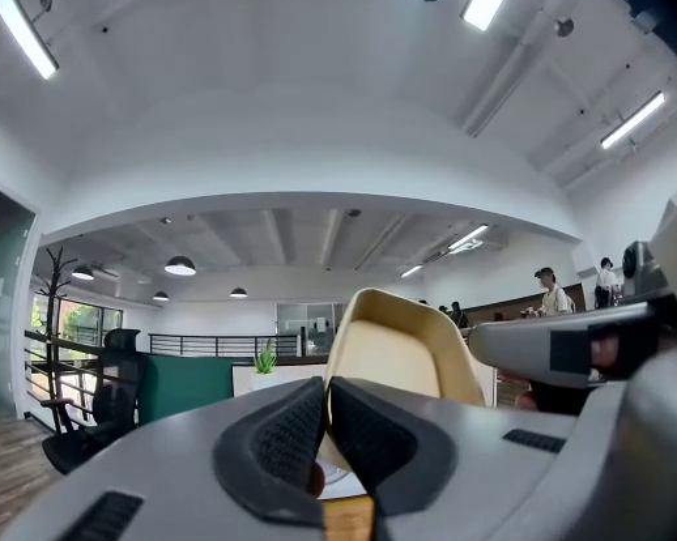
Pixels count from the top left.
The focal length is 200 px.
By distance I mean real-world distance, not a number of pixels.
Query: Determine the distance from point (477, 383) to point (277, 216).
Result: 4.05 metres
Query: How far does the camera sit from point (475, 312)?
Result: 5.08 metres
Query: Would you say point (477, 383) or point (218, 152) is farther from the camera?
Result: point (218, 152)
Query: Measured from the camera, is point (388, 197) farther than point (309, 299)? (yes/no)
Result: no
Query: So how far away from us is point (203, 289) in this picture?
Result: 5.24 metres
